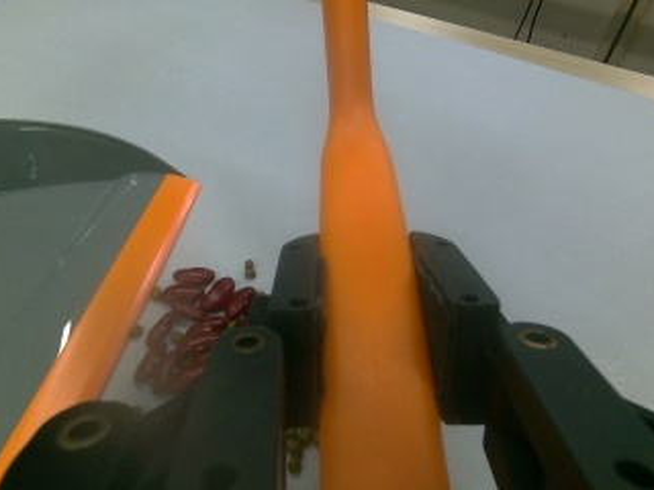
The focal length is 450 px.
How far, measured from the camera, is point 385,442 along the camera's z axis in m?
0.069

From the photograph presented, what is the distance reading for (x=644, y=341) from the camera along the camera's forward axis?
0.560ft

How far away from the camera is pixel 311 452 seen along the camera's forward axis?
0.423 ft

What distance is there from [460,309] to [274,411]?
3.6 cm

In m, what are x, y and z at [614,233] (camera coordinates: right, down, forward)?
(0.138, -0.005, 0.213)

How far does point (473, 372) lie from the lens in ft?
0.249

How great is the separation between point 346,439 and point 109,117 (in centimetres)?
26.2

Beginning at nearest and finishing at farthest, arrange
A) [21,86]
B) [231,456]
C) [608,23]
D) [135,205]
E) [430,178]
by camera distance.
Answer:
[231,456]
[135,205]
[430,178]
[21,86]
[608,23]

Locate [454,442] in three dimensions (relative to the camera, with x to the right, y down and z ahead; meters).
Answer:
(0.039, 0.060, 0.136)

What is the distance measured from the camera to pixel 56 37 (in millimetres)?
347

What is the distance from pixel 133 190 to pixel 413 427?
0.634 ft

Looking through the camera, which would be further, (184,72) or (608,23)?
(608,23)

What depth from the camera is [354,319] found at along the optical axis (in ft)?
0.283

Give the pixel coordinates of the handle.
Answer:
(356, 184)

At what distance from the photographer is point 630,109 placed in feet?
0.992

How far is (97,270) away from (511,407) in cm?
17.0

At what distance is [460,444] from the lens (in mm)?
134

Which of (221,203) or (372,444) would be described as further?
(221,203)

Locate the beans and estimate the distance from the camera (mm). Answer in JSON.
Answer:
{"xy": [199, 315], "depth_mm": 169}

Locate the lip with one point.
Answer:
(111,297)
